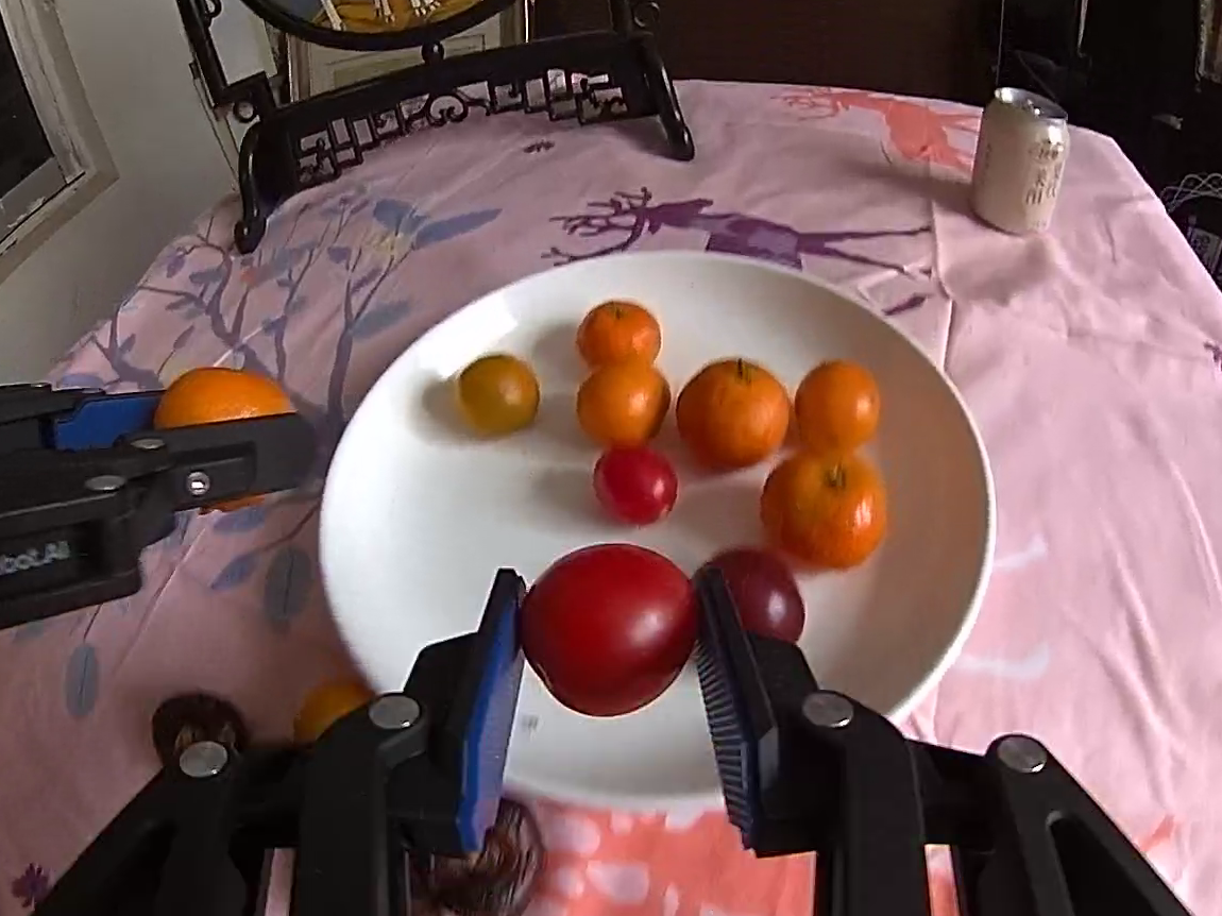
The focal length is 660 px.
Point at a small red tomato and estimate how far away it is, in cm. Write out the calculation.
Location: (635, 484)
Edge pixels: (593, 486), (677, 486)
Span in the image = 677 - 593 = 84 px
Physical span: about 3.1 cm
Distance from the camera = focal length * physical span / span in the image = 660 * 3.1 / 84 = 24.4 cm
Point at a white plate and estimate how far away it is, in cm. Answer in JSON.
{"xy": [429, 508], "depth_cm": 26.3}
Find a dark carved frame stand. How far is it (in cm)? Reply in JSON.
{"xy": [589, 77], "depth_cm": 50.3}
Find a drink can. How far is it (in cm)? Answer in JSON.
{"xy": [1025, 134], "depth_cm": 32.4}
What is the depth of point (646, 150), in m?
0.494
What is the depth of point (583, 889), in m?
0.165
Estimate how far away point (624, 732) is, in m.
0.193
